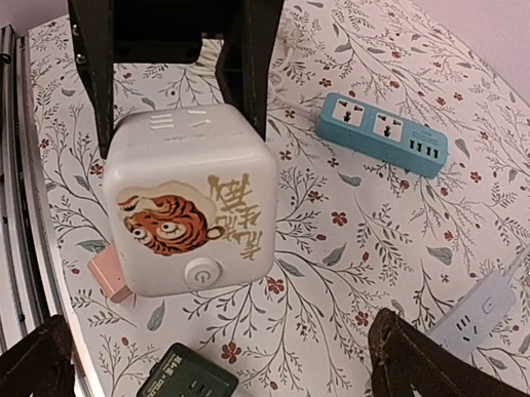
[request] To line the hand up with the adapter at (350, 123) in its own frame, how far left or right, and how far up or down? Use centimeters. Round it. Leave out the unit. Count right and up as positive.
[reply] (15, -3)
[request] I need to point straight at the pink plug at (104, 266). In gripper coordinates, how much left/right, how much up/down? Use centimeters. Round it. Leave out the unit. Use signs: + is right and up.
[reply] (-10, -13)
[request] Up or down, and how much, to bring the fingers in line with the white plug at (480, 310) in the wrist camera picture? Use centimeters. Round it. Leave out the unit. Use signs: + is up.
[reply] -15
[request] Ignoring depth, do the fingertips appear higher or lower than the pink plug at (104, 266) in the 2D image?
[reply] lower
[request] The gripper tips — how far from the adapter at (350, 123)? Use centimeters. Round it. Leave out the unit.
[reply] 33
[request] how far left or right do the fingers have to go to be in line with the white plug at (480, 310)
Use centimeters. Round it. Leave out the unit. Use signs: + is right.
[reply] 25
